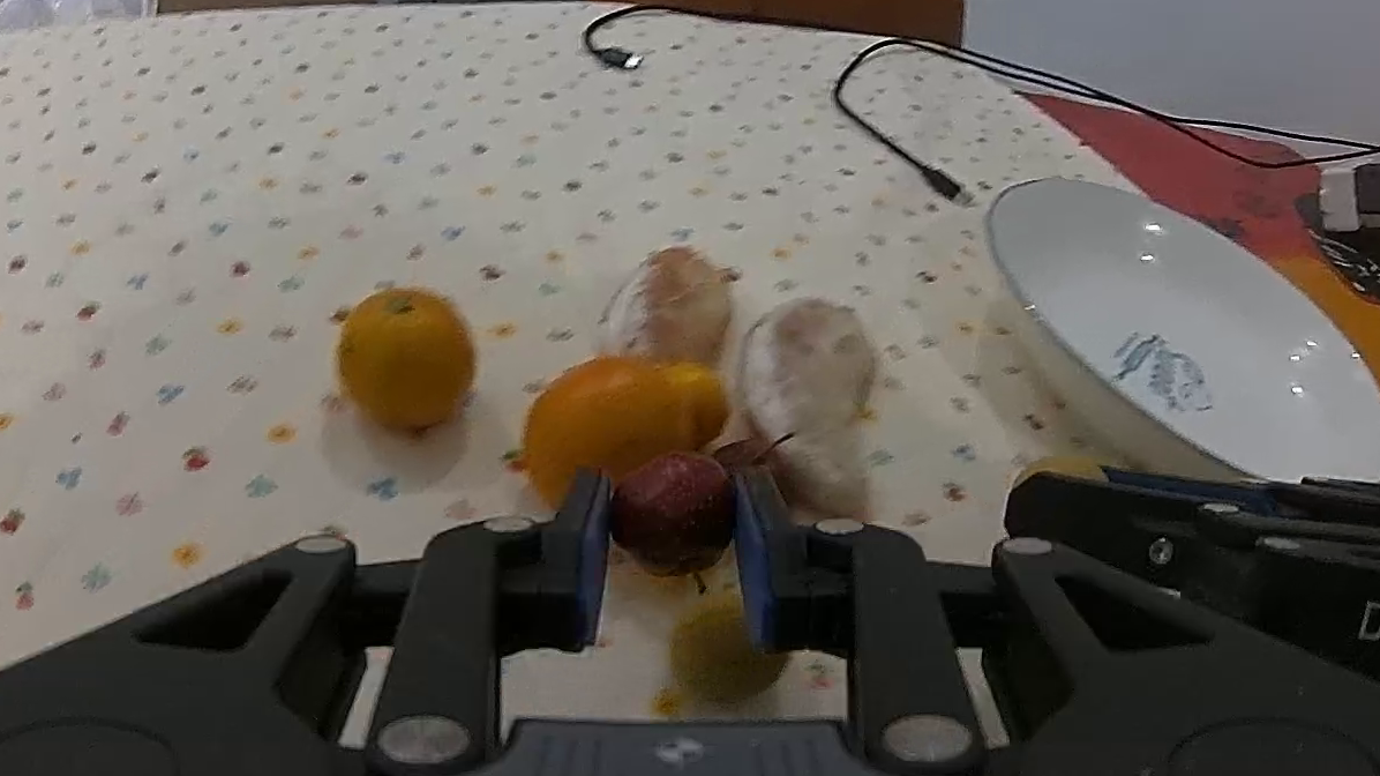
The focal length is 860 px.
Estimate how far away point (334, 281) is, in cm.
27.5
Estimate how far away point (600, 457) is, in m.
0.201
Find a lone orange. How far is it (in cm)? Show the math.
Position in the image: (405, 358)
Edge pixels: (406, 288), (406, 435)
Size in pixels = 435 - 288 = 147 px
True size ≈ 4.0 cm
Distance = focal length * true size / size in pixels = 860 * 4.0 / 147 = 23.4 cm
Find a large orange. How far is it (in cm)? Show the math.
Position in the image: (613, 422)
Edge pixels: (523, 455), (683, 386)
Size in pixels = sqrt((683 - 523)^2 + (455 - 386)^2) = 174 px
True size ≈ 4.3 cm
Distance = focal length * true size / size in pixels = 860 * 4.3 / 174 = 21.3 cm
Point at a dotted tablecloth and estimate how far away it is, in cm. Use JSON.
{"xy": [145, 208], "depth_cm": 28.5}
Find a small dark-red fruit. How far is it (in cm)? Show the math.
Position in the image: (676, 508)
Edge pixels: (673, 454), (673, 575)
Size in pixels = 575 - 454 = 121 px
True size ≈ 2.0 cm
Distance = focal length * true size / size in pixels = 860 * 2.0 / 121 = 14.2 cm
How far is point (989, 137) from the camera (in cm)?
51.6
